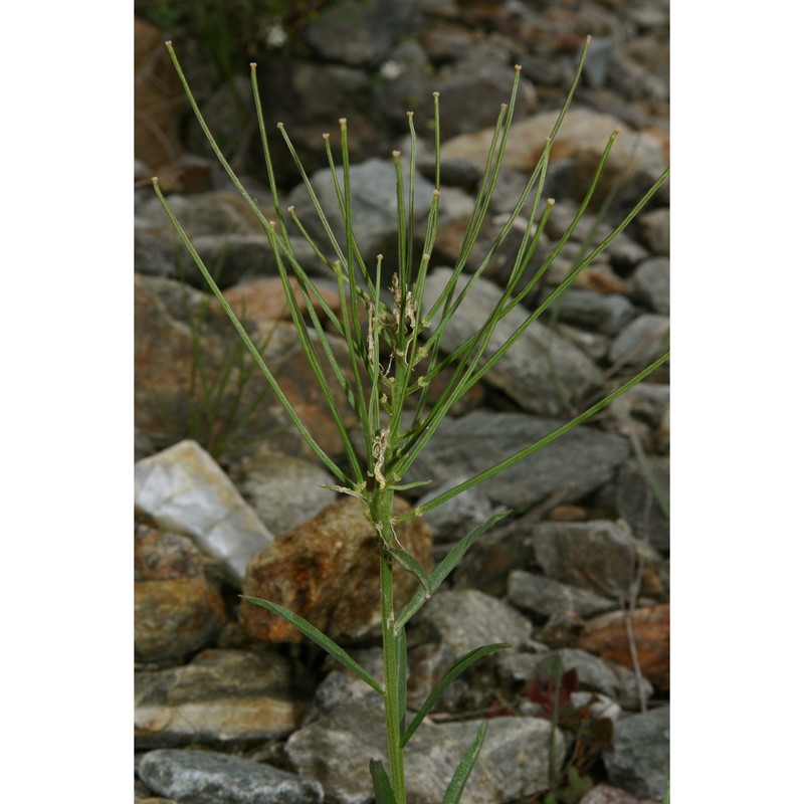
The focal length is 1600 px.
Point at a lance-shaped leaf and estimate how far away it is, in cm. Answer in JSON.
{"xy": [319, 640], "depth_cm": 41.9}
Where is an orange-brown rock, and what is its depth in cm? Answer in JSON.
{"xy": [330, 575], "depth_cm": 59.0}
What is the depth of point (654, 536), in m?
0.750
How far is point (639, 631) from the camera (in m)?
0.658
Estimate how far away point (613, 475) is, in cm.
78.6
